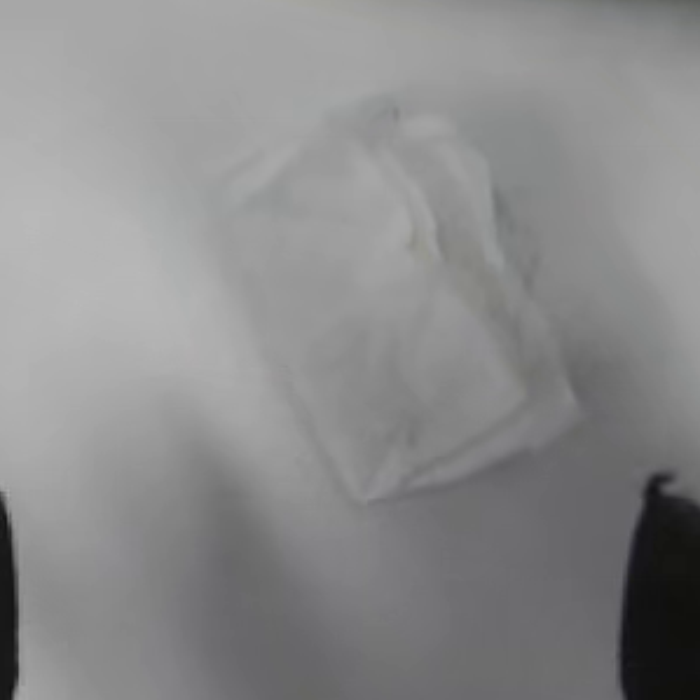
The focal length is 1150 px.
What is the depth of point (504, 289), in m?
0.195
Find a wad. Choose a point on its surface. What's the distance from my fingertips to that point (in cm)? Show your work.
Where the fingertips would meet: pixel (320, 587), depth ≈ 12.0 cm
Wad: pixel (399, 324), depth ≈ 19.5 cm
Ahead = object depth - fingertip depth = 19.5 - 12.0 = 7.5 cm
Right of the fingertips ≈ 1.5 cm
Down from the fingertips ≈ -2.4 cm
Total distance = √(ahead² + right² + down²) = √(7.5² + 1.5² + (-2.4)²) = 8.0 cm
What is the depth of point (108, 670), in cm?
20.6
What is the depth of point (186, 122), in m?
0.214
